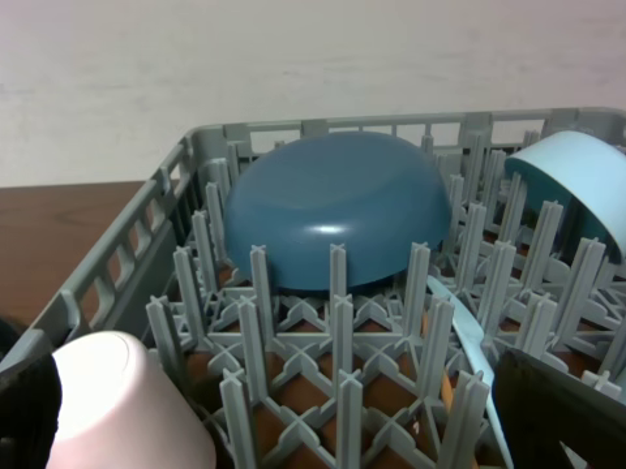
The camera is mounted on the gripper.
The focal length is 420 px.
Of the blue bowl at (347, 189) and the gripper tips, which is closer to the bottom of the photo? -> The gripper tips are nearer the bottom of the photo than the blue bowl at (347, 189).
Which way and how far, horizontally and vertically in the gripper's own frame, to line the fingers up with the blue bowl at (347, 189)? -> The gripper should go 2.0in right and 1.2in down.
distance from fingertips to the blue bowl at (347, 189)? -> Something like 9.3in.
